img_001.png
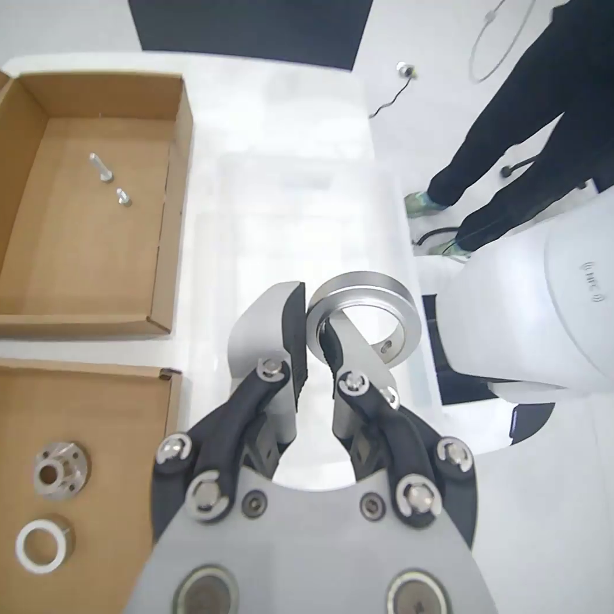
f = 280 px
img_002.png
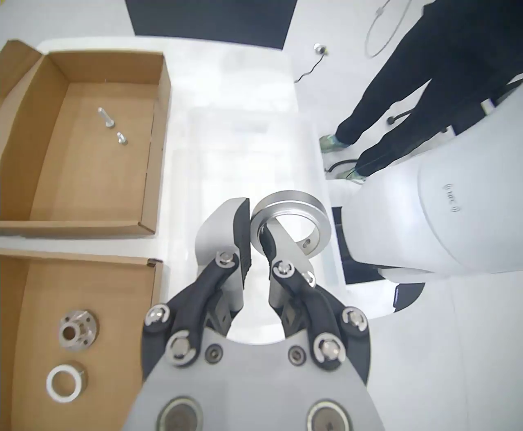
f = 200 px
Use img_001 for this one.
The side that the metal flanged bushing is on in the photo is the left.
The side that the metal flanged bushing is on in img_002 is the left.
